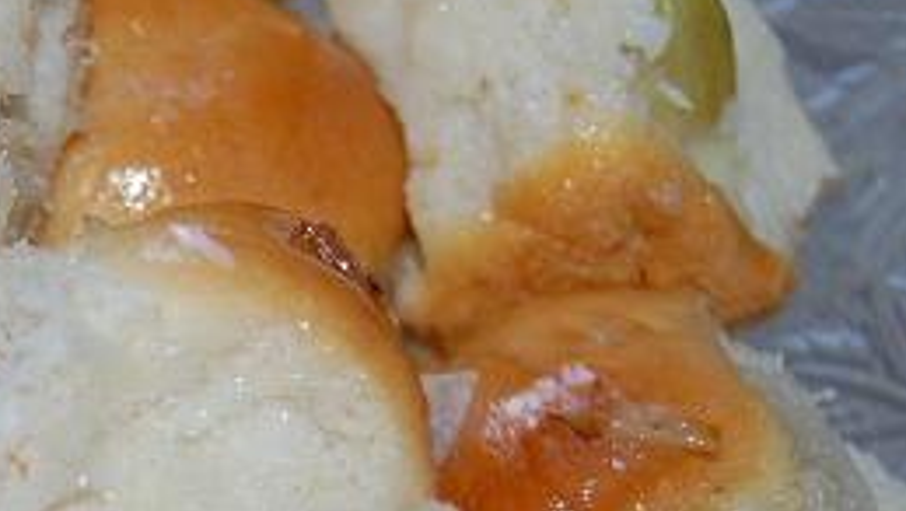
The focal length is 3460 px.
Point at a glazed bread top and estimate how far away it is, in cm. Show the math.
Position in the image: (218, 103)
Endpoints: (89, 12), (404, 225)
Size in the image = √((404 - 89)² + (225 - 12)²) = 380 px
Actual size ≈ 3.5 cm
Depth = focal length · actual size / size in the image = 3460 · 3.5 / 380 = 31.9 cm
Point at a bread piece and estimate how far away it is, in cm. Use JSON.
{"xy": [134, 467], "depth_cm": 28.7}
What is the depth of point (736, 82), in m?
0.34
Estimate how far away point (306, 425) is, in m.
0.29
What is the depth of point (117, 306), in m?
0.29
